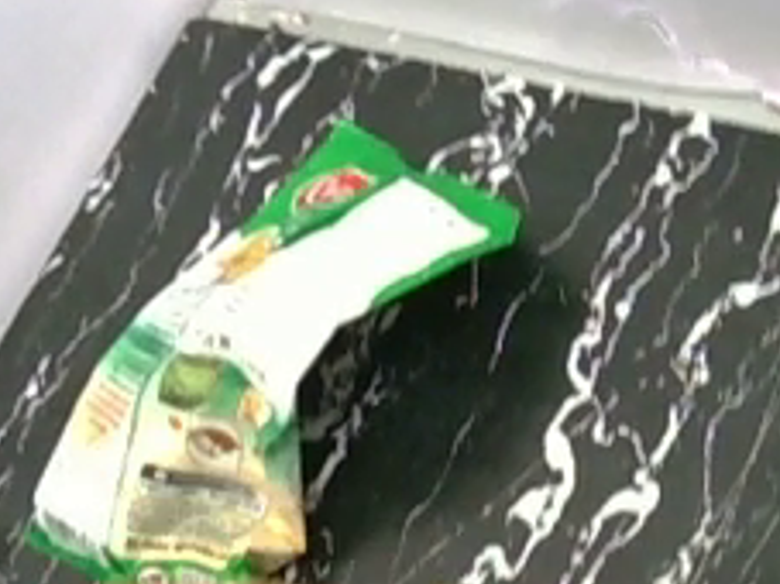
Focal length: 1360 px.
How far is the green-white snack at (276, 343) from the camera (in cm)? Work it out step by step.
True size ≈ 24.9 cm
Edges: (114, 582), (403, 159)
Apparent size = sqrt((403 - 114)^2 + (582 - 159)^2) = 512 px
Distance = focal length * true size / apparent size = 1360 * 24.9 / 512 = 66.1 cm
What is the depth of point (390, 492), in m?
0.629
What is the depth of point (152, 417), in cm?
62.0
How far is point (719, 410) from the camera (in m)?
0.564
